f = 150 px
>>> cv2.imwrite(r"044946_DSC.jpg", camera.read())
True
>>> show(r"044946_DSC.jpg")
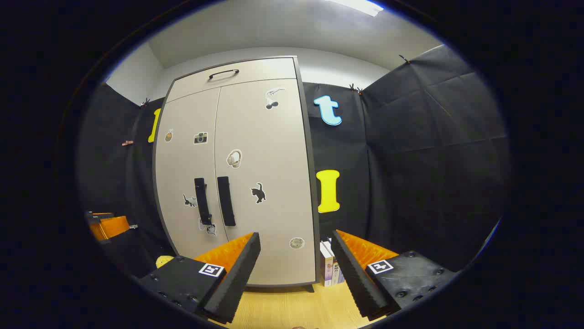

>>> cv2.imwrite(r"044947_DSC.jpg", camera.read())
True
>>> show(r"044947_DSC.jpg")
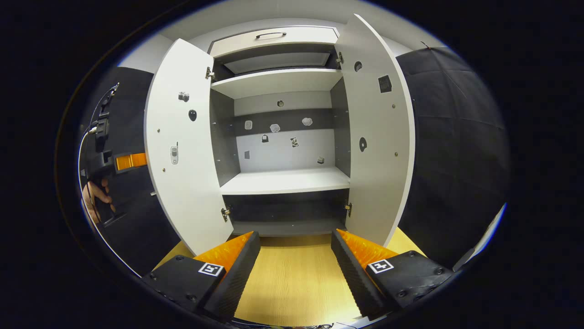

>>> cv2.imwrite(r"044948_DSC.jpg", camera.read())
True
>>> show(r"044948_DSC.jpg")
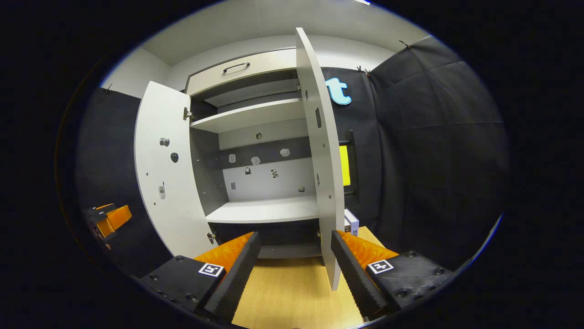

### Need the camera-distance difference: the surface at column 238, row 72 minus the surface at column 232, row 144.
Roughly -31.1 centimetres.

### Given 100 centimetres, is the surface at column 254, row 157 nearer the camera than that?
yes

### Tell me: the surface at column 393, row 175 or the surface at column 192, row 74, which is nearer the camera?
The surface at column 192, row 74 is closer.

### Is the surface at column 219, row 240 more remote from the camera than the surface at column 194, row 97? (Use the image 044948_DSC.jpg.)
yes

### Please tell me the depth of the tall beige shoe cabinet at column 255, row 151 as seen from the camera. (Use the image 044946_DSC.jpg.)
Maybe 37.6 centimetres.

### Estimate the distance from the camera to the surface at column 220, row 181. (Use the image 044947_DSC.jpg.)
That's 53.3 centimetres.

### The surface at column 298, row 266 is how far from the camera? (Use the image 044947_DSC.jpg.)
Roughly 44.3 centimetres.

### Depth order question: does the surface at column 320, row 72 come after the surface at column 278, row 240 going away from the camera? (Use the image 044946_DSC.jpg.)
yes

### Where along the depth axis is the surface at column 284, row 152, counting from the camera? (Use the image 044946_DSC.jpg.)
Around 38.0 centimetres.

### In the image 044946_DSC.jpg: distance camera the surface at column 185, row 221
Approximately 34.1 centimetres.

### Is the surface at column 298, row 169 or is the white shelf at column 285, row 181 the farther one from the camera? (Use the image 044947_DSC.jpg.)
My answer is the surface at column 298, row 169.

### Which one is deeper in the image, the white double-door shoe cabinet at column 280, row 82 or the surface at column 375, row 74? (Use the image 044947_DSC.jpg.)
I think the white double-door shoe cabinet at column 280, row 82.

